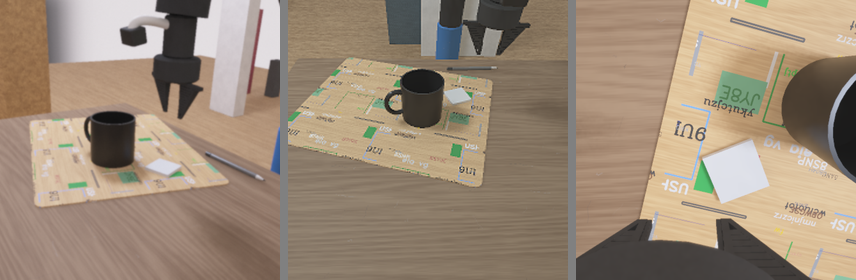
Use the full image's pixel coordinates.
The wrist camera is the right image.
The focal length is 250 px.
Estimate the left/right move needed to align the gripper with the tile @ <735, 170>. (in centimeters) right 4.1 cm
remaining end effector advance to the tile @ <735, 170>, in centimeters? about 11.8 cm
